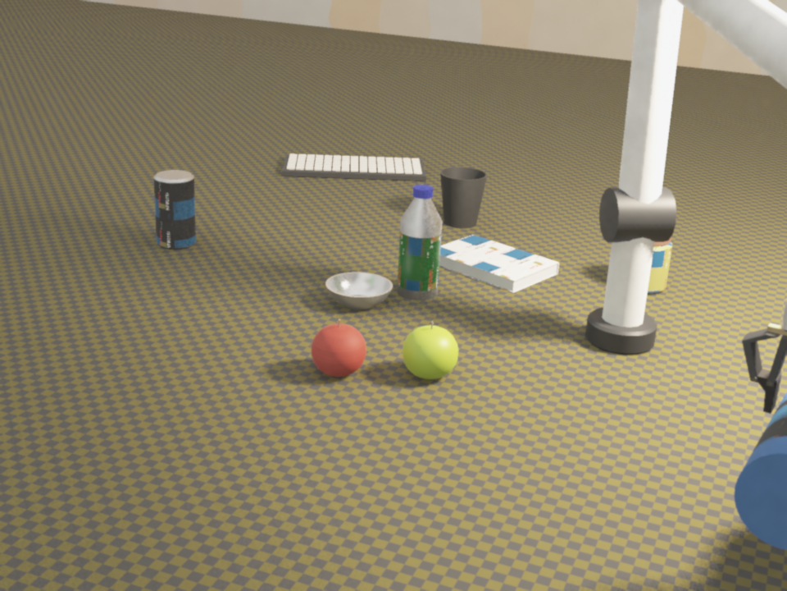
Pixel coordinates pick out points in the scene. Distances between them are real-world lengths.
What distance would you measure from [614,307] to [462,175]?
59.1 cm

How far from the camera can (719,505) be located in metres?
1.146

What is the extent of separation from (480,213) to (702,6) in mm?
892

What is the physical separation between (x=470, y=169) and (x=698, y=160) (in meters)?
0.773

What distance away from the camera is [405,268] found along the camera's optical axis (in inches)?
63.93

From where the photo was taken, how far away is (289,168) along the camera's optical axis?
7.296ft

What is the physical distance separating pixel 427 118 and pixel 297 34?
133.8 centimetres

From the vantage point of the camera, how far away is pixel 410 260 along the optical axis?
5.297 feet

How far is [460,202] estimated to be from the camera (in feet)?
6.355

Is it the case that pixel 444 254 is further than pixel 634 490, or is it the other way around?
pixel 444 254

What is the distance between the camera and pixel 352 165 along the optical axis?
2.264 meters

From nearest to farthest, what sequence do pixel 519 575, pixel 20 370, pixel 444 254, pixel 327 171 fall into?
1. pixel 519 575
2. pixel 20 370
3. pixel 444 254
4. pixel 327 171

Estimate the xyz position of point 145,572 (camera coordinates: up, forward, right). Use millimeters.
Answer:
(-259, 996, -232)

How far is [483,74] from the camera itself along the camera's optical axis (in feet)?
11.088

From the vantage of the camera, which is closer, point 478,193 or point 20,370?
point 20,370

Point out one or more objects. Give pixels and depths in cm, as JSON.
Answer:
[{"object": "bottle", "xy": [420, 247], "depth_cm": 160.3}, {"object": "bowl", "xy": [359, 289], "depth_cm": 164.1}]

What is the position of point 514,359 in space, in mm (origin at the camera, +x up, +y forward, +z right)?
(-88, 1457, 165)

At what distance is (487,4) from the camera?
3869mm
